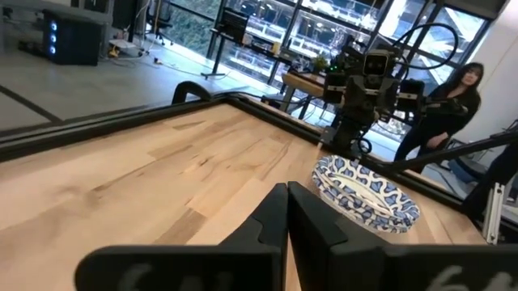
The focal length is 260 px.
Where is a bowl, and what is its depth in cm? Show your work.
Position in the image: (357, 204)
Edge pixels: (315, 166), (411, 225)
Size in pixels = √((411 - 315)² + (225 - 166)²) = 113 px
Real size ≈ 16.8 cm
Distance = focal length × real size / size in pixels = 260 × 16.8 / 113 = 38.7 cm
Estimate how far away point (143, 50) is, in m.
4.34
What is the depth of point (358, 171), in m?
0.53
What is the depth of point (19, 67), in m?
2.42
